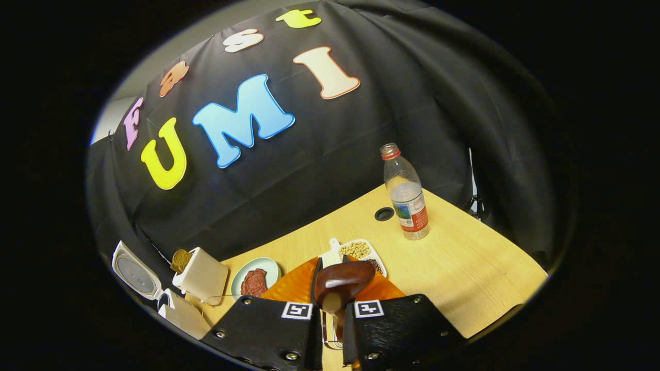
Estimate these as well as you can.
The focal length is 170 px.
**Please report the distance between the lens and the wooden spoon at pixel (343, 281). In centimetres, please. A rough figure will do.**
Around 7cm.

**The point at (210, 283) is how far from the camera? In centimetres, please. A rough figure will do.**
The camera is 34cm from the point at (210, 283).

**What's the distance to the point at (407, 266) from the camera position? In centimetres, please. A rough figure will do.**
Around 26cm.

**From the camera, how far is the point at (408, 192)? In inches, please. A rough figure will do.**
I'd estimate 10in.

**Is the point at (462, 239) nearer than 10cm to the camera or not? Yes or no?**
no

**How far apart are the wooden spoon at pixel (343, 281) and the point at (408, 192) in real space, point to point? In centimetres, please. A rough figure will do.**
The distance is about 24cm.

